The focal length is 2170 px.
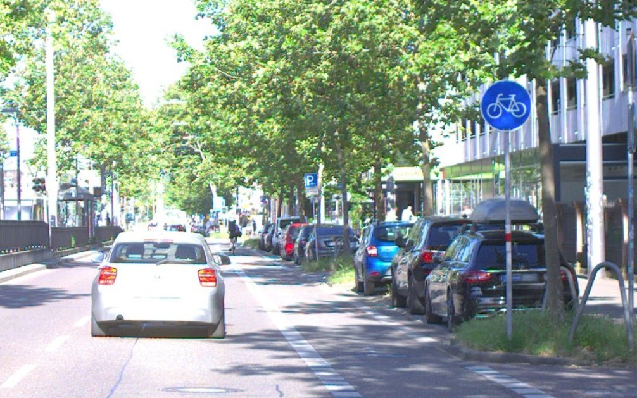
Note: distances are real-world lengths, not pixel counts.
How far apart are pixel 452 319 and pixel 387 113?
1666cm

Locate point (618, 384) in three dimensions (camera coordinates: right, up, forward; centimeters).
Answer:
(284, -175, 2067)

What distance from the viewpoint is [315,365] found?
2279cm

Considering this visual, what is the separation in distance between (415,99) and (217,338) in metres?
23.6

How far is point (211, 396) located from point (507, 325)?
789 centimetres

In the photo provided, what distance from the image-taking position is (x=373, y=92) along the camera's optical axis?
167 feet

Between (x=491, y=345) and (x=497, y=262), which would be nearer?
(x=491, y=345)

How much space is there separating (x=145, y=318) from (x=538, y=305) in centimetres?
522

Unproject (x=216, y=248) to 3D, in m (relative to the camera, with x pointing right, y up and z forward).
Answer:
(-1.31, -0.63, 27.74)

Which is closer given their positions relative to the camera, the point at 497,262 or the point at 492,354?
the point at 492,354

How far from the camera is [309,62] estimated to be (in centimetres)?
4446

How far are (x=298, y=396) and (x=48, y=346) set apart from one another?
6572 millimetres

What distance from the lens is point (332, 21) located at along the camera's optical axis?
150 ft

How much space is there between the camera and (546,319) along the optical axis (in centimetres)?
2563

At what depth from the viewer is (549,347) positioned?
81.2 ft

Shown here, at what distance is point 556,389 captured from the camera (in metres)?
20.0

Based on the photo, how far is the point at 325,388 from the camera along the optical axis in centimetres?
1956

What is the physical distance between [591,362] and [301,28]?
87.3 feet

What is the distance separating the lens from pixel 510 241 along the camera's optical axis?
98.3 ft

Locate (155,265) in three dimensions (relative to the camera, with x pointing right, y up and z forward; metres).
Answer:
(-2.07, -0.84, 27.48)
